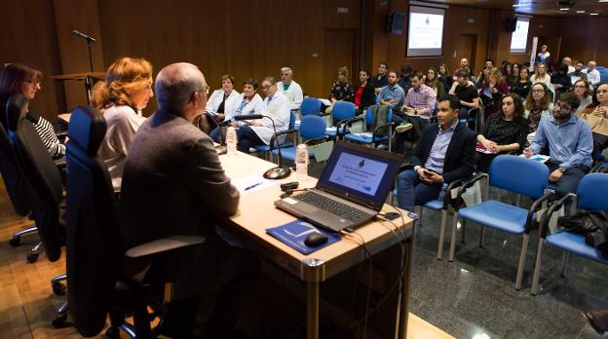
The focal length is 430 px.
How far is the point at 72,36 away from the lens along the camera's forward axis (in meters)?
5.64

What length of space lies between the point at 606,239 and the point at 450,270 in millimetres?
950

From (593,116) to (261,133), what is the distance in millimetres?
3375

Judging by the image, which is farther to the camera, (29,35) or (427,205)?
(29,35)

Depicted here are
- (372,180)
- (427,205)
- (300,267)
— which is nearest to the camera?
(300,267)

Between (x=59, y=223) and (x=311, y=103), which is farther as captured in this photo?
(x=311, y=103)

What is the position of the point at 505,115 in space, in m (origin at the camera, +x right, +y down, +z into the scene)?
(1.92, -0.52, 4.06)

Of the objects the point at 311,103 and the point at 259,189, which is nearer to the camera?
the point at 259,189

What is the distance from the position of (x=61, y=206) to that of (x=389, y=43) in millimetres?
9123

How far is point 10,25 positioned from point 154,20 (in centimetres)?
186

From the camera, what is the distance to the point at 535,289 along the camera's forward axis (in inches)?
103

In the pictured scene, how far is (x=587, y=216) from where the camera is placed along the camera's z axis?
8.14 ft

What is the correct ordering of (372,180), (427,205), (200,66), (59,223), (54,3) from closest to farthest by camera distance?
1. (372,180)
2. (59,223)
3. (427,205)
4. (54,3)
5. (200,66)

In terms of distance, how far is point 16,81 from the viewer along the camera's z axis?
3.14m

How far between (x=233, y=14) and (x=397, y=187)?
5291 millimetres

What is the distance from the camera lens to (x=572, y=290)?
8.71 ft

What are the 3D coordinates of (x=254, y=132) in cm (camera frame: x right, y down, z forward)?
(-55, -41, 473)

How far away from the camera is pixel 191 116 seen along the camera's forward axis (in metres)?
1.70

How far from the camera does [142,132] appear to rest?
1.61 meters

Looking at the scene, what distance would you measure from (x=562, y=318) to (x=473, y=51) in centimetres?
1269

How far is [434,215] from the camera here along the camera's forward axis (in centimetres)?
392

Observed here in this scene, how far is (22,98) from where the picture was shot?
2072 mm

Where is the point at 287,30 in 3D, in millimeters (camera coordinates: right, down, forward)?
(-311, -2683, 8219)
